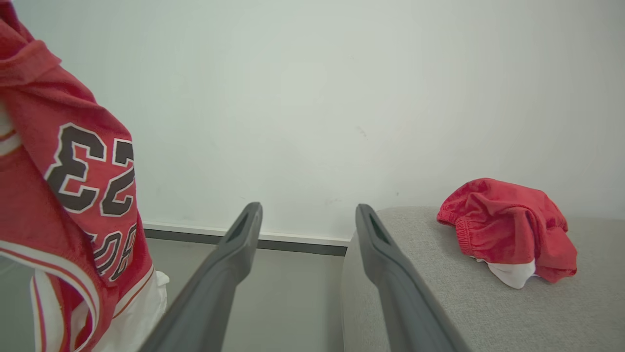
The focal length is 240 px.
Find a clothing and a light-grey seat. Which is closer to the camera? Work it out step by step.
Clothing: pixel (506, 219), depth ≈ 27.8 cm
Light-grey seat: pixel (563, 316), depth ≈ 23.9 cm
Depths: 23.9 < 27.8
Answer: light-grey seat
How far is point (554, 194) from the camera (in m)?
0.688
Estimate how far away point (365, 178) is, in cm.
71.7
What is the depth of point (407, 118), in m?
0.633
